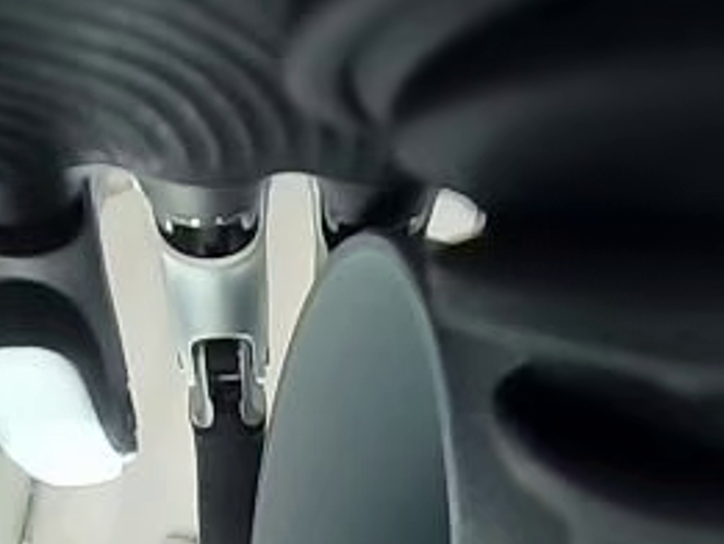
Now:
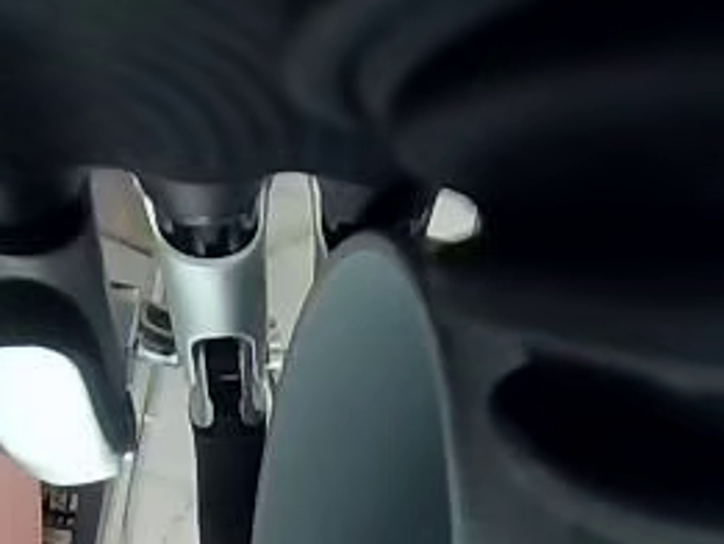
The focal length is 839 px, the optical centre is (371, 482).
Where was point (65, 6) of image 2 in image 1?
on the gripper
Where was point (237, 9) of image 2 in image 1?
on the gripper
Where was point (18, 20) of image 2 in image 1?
on the gripper
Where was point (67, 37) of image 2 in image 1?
on the gripper
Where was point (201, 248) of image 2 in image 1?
on the gripper
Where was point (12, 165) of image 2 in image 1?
on the gripper
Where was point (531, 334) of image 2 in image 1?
on the gripper
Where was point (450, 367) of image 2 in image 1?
on the gripper
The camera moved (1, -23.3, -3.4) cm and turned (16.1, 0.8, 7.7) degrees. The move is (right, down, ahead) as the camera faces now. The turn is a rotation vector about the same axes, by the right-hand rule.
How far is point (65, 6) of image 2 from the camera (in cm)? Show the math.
In image 1: it moves with the camera, so can't triangulate
Depth by eye ≈ 6.8 cm
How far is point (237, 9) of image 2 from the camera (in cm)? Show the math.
In image 1: it moves with the camera, so can't triangulate
Depth by eye ≈ 6.5 cm
